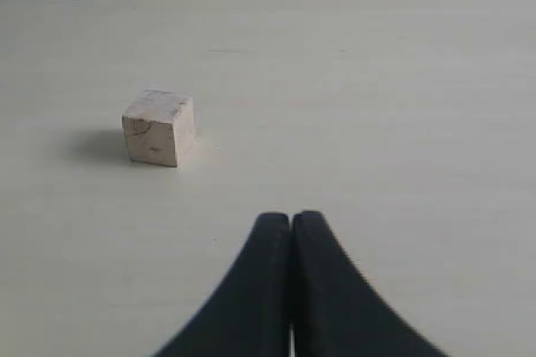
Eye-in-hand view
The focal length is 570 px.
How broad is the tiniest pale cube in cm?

5.1

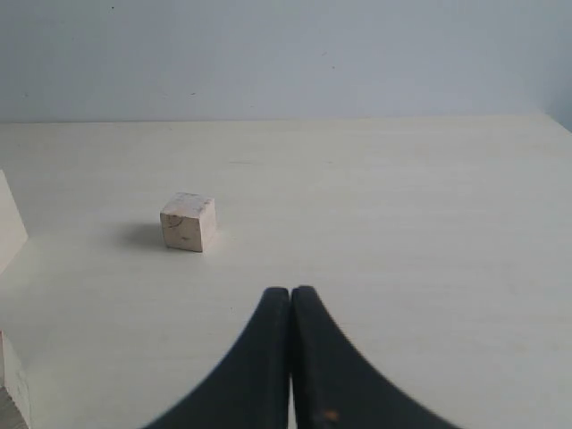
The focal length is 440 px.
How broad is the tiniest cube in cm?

5.4

